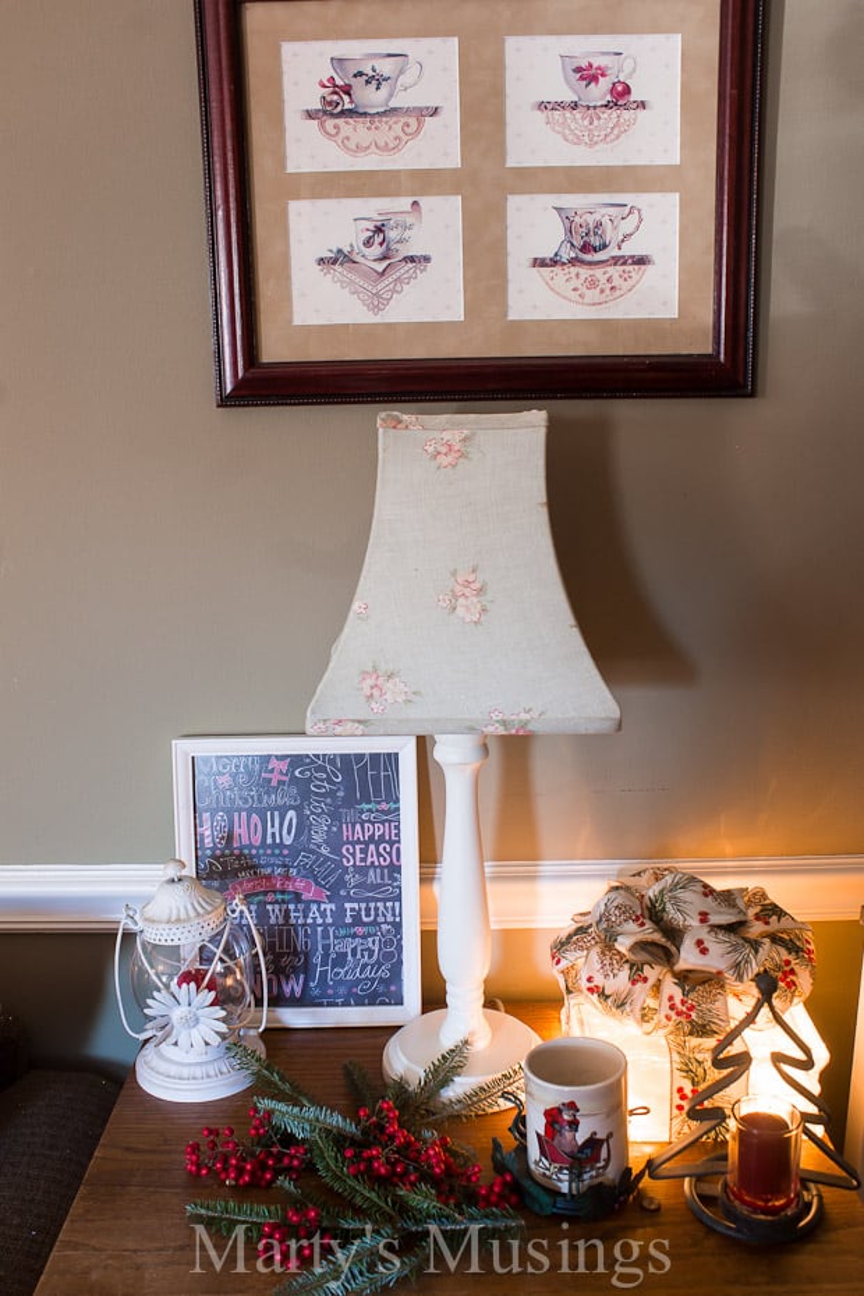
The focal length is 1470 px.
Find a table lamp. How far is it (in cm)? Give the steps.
Location: (463, 673)
Edges: (463, 417), (463, 1086)
Span in pixels = 1086 - 417 = 669 px
True span ≈ 50.5 cm
Depth = focal length × true span / span in pixels = 1470 × 50.5 / 669 = 111.0 cm
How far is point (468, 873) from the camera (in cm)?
121.8
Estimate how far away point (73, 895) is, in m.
1.380
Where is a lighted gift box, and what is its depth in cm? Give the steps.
Location: (683, 987)
Edges: (572, 926), (825, 1065)
Span in pixels = √((825 - 572)² + (1065 - 926)²) = 289 px
True span ≈ 23.1 cm
Depth = focal length × true span / span in pixels = 1470 × 23.1 / 289 = 117.5 cm
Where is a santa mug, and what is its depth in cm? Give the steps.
Location: (576, 1114)
Edges: (574, 1036), (576, 1196)
Span in pixels = √((576 - 574)² + (1196 - 1036)²) = 160 px
True span ≈ 11.7 cm
Depth = focal length × true span / span in pixels = 1470 × 11.7 / 160 = 107.5 cm
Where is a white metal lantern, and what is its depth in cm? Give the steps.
Location: (193, 988)
Edges: (179, 860), (198, 1100)
Span in pixels = √((198 - 179)² + (1100 - 860)²) = 241 px
True span ≈ 20.3 cm
Depth = focal length × true span / span in pixels = 1470 × 20.3 / 241 = 123.8 cm
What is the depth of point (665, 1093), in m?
1.166
